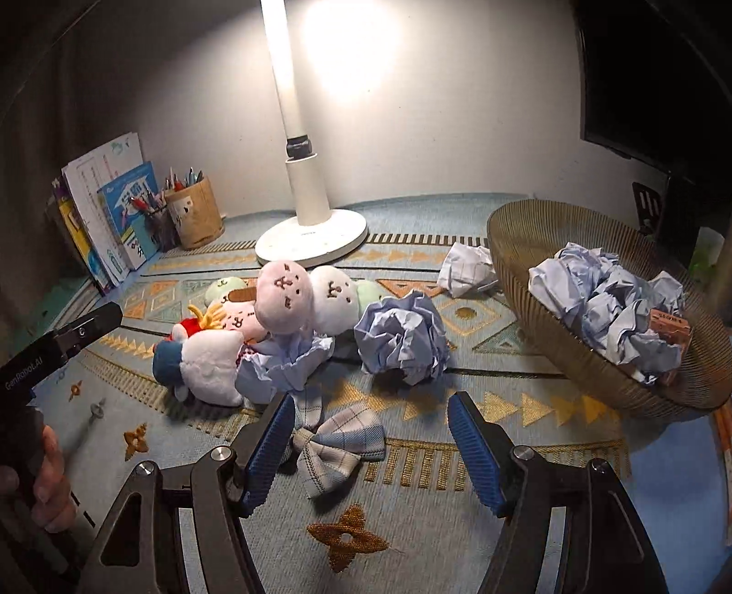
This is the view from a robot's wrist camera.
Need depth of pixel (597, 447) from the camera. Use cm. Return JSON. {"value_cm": 13.1}
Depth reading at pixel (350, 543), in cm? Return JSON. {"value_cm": 12.1}
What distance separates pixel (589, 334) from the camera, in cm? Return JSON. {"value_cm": 17.3}
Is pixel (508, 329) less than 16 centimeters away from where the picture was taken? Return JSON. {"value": false}
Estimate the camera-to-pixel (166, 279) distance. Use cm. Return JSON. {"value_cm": 38.1}
